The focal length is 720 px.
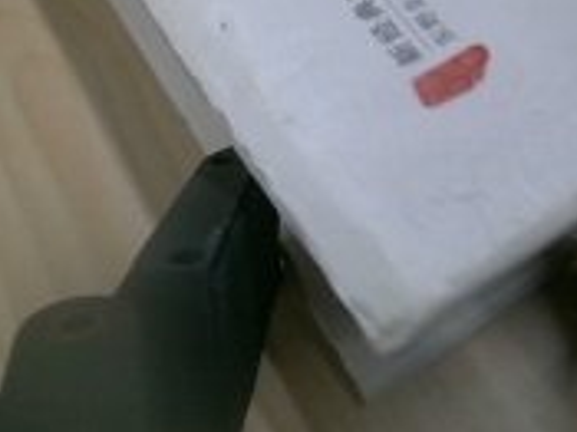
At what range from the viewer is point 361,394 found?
10.4 centimetres

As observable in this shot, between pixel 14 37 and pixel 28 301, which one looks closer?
pixel 28 301

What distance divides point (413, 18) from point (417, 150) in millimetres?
18

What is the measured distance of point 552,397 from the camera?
100 millimetres

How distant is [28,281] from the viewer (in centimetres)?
11.7

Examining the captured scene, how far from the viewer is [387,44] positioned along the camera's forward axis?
0.083 meters

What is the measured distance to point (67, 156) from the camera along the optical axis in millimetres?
126

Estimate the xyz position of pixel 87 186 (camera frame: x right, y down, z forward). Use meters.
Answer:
(-0.033, -0.005, 0.123)

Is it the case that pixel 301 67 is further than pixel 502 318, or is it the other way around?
pixel 502 318

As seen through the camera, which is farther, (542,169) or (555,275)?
(555,275)

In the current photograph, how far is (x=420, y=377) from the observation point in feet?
0.340

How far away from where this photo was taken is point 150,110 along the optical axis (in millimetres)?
128

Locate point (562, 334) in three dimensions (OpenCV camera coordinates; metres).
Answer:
(0.041, 0.018, 0.103)

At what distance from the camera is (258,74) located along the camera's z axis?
0.085m

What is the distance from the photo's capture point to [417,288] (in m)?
0.073

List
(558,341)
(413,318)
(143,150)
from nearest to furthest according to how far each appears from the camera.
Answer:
(413,318) → (558,341) → (143,150)

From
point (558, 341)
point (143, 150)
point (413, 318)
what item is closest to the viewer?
point (413, 318)

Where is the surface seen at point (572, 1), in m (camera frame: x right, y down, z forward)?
(0.034, -0.026, 0.081)

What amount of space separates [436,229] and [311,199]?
0.046ft

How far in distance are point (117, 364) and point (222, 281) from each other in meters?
0.015
